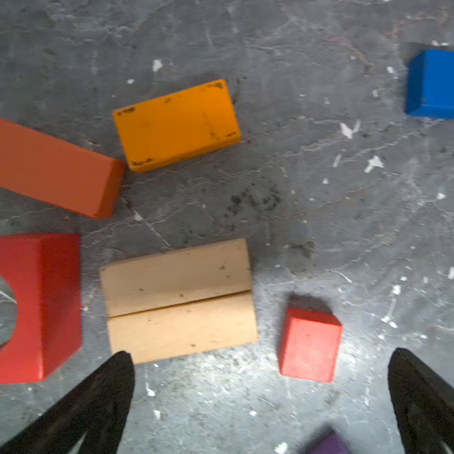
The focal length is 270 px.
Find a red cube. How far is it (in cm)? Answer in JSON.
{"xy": [311, 338], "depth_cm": 14.3}
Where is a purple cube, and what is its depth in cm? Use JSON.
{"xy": [327, 451], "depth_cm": 15.3}
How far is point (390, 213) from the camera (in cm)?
15.9
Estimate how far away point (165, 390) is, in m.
0.153
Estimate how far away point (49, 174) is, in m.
0.128
